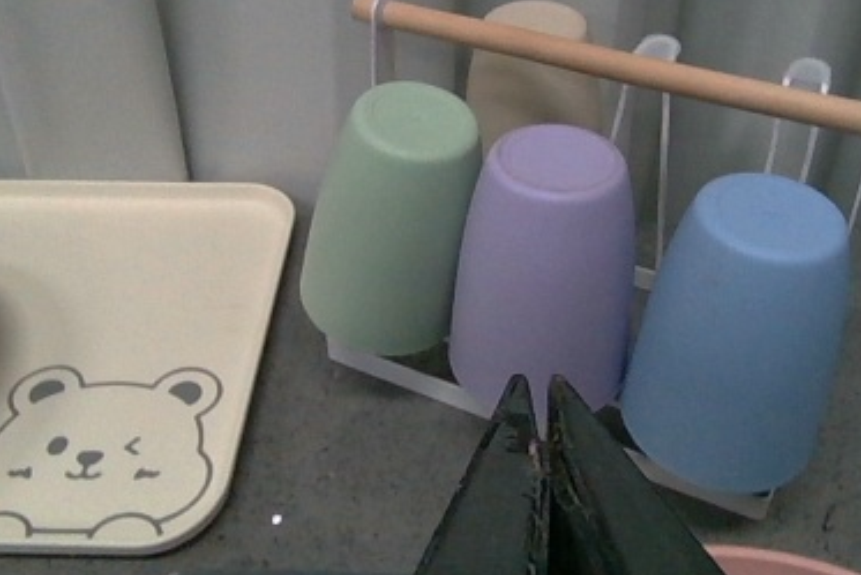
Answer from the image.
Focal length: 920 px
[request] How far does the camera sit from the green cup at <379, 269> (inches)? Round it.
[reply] 15 inches
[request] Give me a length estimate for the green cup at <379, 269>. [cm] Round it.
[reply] 12 centimetres
